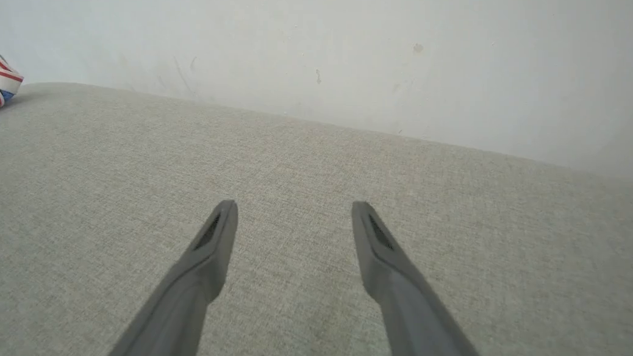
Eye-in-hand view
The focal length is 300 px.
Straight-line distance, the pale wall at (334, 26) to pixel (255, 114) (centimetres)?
15.3
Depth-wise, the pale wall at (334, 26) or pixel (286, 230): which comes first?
pixel (286, 230)
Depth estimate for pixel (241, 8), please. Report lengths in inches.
15.7
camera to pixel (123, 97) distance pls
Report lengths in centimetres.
37.7
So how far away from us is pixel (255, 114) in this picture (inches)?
12.8
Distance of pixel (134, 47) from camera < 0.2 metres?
no
